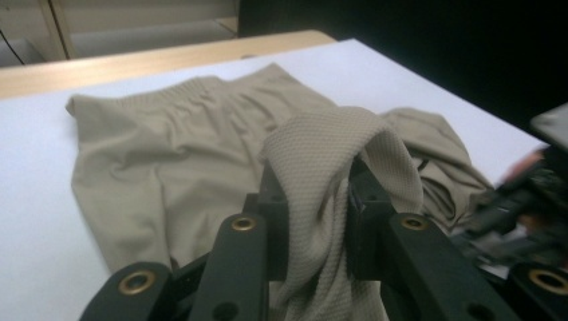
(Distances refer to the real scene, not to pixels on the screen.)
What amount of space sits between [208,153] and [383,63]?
42.7cm

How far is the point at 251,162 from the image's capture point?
11.07 inches

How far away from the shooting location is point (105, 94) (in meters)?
0.318

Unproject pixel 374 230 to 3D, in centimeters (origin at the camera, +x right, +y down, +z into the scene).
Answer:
(2.3, 1.8, 7.5)

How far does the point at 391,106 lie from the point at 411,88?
3.66 inches

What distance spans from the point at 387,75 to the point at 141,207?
18.22 inches

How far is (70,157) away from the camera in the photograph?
0.249 m

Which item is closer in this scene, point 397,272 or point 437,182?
point 397,272

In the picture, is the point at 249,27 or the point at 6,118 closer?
the point at 6,118

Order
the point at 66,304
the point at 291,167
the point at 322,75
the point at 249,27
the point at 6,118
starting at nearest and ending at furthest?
1. the point at 291,167
2. the point at 66,304
3. the point at 6,118
4. the point at 322,75
5. the point at 249,27

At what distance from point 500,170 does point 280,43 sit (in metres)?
0.426

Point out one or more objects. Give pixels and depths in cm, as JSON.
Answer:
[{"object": "shorts", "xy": [166, 154], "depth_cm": 25.6}]

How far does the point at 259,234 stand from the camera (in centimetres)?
6.5

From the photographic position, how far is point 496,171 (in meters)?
0.368

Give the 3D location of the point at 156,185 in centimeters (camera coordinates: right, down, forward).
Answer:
(-10.4, 2.0, 23.6)

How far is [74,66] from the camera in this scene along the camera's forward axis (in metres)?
0.374

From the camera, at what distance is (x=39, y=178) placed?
0.749ft

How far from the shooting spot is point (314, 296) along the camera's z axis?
8.6cm
